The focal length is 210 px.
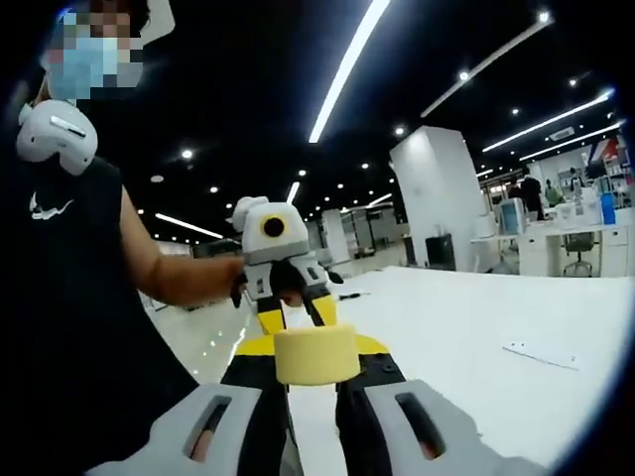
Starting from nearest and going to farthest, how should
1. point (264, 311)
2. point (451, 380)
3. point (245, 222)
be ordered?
point (264, 311)
point (245, 222)
point (451, 380)

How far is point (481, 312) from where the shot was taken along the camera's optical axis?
0.583 meters

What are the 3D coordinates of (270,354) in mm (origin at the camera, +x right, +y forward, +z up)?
(-19, 82, -49)

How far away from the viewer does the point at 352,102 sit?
224.0 centimetres

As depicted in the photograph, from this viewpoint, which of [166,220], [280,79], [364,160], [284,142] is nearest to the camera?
[280,79]

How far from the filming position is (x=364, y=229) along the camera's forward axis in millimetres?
5100

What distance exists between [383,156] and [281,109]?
2.431m

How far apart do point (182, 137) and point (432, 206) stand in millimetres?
3699

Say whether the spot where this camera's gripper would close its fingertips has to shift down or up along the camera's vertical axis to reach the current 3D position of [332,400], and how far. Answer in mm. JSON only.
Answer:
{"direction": "down", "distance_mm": 348}

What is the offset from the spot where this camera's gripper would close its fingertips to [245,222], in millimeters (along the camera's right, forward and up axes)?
(-89, 104, 78)

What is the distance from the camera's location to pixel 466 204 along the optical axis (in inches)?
98.25

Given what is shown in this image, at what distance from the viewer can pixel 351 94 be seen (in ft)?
6.828

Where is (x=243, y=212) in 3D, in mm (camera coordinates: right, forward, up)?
(-83, 240, 36)

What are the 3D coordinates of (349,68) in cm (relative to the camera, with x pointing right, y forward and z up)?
(31.1, 131.9, 148.8)

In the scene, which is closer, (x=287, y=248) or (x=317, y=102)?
(x=287, y=248)

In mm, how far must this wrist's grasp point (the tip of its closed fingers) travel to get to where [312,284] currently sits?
83

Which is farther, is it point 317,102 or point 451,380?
point 317,102

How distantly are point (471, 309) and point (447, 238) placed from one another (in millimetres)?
2234

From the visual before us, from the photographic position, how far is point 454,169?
8.275ft

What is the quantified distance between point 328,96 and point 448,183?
204.3 centimetres

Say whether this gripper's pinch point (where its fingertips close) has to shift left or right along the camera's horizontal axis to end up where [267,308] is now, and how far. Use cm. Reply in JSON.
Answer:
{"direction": "left", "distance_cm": 5.2}

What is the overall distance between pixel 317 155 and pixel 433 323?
338.5 cm

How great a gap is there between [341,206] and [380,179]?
3.887ft

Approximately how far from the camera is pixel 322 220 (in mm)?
5216

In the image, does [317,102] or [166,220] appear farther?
[166,220]

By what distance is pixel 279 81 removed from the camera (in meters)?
1.738

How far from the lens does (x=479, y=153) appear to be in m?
3.650
